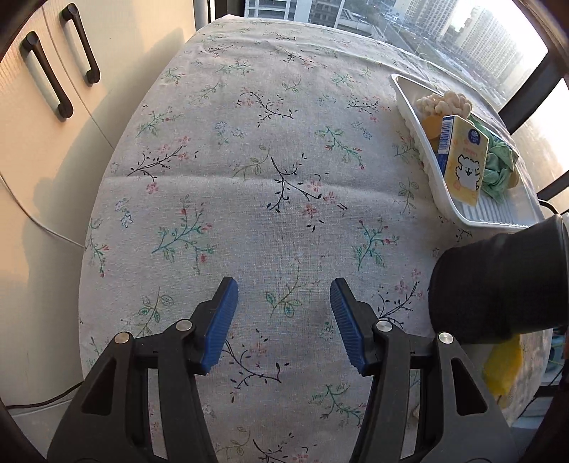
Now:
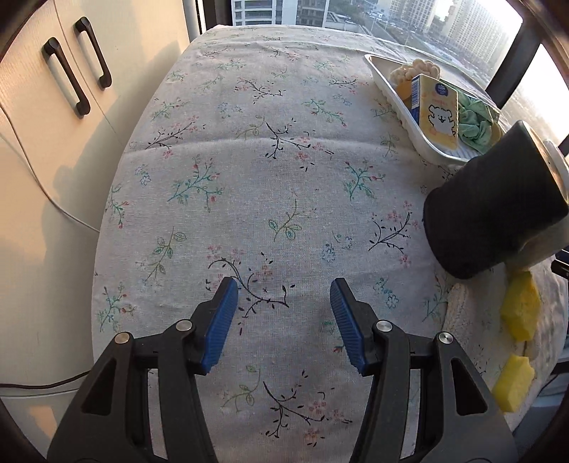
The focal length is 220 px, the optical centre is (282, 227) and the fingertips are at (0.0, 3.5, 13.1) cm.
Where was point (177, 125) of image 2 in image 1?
[165, 148]
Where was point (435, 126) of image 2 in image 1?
[460, 180]
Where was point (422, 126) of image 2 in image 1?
[448, 178]
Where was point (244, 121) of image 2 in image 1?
[245, 152]
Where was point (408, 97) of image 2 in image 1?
[435, 137]
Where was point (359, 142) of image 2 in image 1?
[376, 193]
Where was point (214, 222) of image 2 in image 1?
[205, 288]
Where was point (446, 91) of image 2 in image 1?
[479, 138]
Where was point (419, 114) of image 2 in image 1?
[446, 163]
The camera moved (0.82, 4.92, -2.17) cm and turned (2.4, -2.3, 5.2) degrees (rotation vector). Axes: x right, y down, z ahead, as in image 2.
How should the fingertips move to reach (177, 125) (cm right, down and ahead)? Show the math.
Match in image 1: (165, 148)
Lens distortion: too large to triangulate
Depth by eye ~ 17.9 cm
Right of the camera ~ -10.1 cm
Down from the camera ~ -9.8 cm
From the fingertips = (right, down, depth) - fingertips = (-10.1, -9.8, 17.9) - (0.0, 3.5, 13.1) = (-10.1, -13.3, 4.8) cm
Would the fingertips close on that exact spot? no
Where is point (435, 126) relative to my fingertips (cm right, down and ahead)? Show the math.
Match in image 1: (460, 180)
Lens distortion: too large to triangulate
Depth by eye ~ 15.9 cm
Right of the camera ~ 14.8 cm
Down from the camera ~ -9.8 cm
From the fingertips = (right, down, depth) - fingertips = (14.8, -9.8, 15.9) - (0.0, 3.5, 13.1) = (14.8, -13.3, 2.8) cm
Would the fingertips close on that exact spot? no
